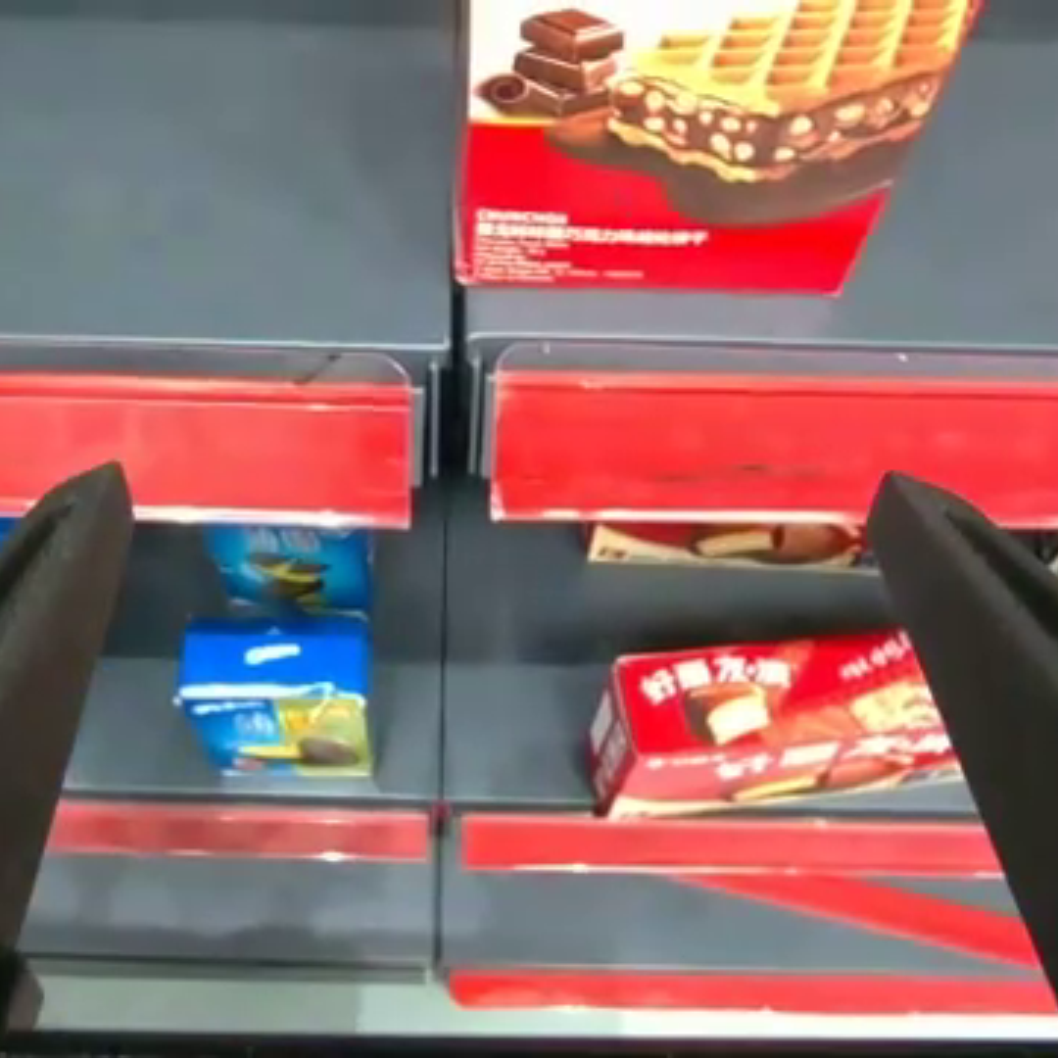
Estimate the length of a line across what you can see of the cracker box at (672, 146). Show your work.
Actual size ≈ 9.6 cm
Edge pixels: (465, 146), (909, 146)
Size in pixels = 909 - 465 = 444 px
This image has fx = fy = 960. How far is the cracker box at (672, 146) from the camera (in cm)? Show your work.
Distance = focal length × actual size / size in pixels = 960 × 9.6 / 444 = 20.8 cm
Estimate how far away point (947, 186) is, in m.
0.266
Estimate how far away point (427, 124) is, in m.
0.278
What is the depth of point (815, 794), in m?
0.541
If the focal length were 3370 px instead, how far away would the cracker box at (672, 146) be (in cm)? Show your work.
Distance = focal length × actual size / size in pixels = 3370 × 9.6 / 444 = 72.9 cm
